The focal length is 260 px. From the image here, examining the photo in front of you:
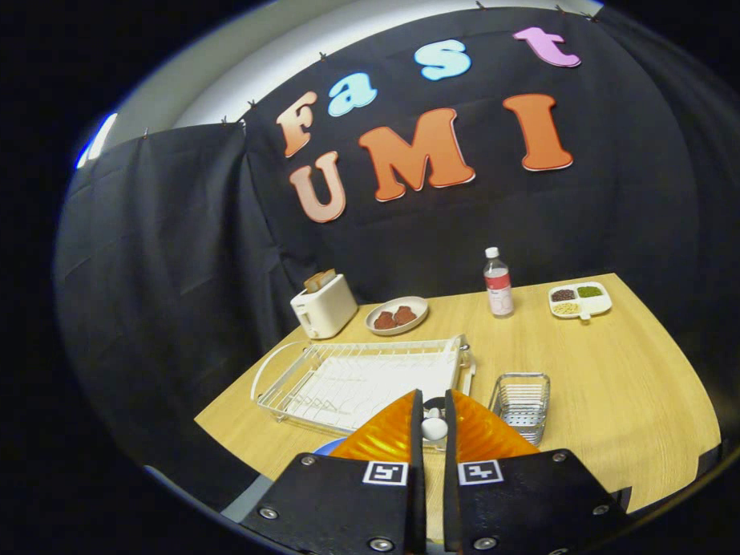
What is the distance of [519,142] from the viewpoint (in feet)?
1.856

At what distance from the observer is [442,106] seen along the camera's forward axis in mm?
634

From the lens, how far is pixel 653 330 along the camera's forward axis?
261 millimetres

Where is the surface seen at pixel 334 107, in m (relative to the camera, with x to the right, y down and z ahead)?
(-0.191, -0.764, 0.827)

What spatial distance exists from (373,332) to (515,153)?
0.718 m

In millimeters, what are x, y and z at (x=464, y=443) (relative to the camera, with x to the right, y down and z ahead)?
(32, 73, 76)

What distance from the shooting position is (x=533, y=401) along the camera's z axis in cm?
28.1

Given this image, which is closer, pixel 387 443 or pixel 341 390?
pixel 387 443

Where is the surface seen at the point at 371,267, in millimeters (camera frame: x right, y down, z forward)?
(5, -44, 1020)

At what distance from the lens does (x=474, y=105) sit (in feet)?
1.913

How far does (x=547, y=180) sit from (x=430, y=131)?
39.8cm

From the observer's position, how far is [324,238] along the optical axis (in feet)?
3.582

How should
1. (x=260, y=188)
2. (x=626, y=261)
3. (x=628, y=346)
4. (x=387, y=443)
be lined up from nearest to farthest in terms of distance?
1. (x=387, y=443)
2. (x=628, y=346)
3. (x=626, y=261)
4. (x=260, y=188)

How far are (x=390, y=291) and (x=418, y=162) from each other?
554 mm

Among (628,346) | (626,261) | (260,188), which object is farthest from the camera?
(260,188)

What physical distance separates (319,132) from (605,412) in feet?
4.130

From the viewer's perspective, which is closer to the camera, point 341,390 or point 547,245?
point 341,390

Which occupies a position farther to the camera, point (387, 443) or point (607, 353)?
point (607, 353)

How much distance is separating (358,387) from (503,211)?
663 mm

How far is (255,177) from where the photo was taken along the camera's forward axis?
1201 millimetres

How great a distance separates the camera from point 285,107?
94.6 cm

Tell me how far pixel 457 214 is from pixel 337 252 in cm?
52.4

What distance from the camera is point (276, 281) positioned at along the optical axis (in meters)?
1.257
